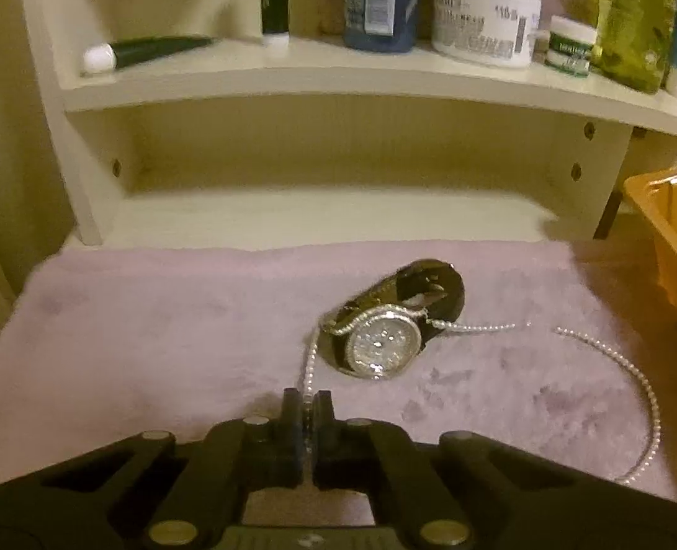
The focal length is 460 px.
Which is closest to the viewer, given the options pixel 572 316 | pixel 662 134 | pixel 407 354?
pixel 407 354

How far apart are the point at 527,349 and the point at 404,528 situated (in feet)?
0.519

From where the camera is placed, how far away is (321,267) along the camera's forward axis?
0.237 metres

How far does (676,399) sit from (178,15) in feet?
1.182

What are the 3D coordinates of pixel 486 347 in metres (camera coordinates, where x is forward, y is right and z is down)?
(0.200, 0.067, 0.032)

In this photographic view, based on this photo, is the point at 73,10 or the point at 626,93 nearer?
the point at 73,10

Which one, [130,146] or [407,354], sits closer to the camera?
[407,354]

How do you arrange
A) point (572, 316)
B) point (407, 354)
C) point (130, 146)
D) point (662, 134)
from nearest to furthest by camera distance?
point (407, 354), point (572, 316), point (662, 134), point (130, 146)

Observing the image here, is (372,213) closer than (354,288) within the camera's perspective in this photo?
No

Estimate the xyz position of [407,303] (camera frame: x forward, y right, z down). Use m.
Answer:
(0.196, 0.029, 0.012)

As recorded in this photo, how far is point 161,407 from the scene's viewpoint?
0.547 ft

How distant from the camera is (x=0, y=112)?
274 millimetres

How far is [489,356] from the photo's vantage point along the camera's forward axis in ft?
0.642

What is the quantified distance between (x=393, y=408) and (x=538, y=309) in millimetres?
99

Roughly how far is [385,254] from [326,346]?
72 mm

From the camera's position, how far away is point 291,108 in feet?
1.014

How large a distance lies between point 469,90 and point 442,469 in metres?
0.190

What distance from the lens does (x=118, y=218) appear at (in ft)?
0.909

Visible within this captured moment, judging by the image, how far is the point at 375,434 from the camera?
0.100 meters

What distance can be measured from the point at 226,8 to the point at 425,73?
0.141 meters

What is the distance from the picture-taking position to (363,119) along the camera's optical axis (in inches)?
12.49

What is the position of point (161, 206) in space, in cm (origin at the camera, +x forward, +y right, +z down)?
(28.8, -11.6, -4.6)

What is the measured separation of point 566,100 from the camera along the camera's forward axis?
219 mm
